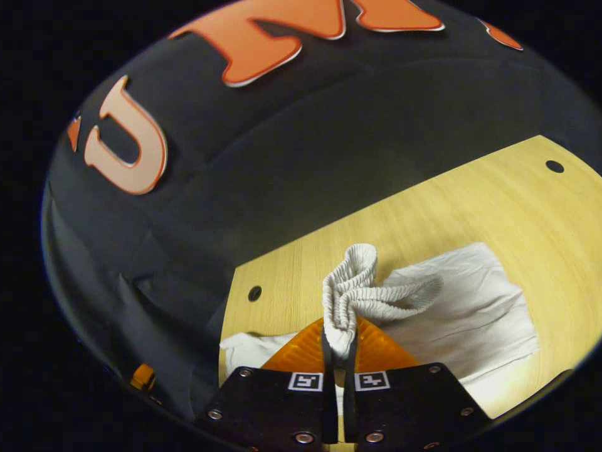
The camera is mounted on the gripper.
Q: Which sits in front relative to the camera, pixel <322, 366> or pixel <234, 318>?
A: Pixel <322, 366>
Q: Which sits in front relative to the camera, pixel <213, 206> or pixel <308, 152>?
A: Pixel <308, 152>
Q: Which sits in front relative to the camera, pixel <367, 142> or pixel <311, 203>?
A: Pixel <367, 142>
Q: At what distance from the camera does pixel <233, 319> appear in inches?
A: Approximately 16.0 inches
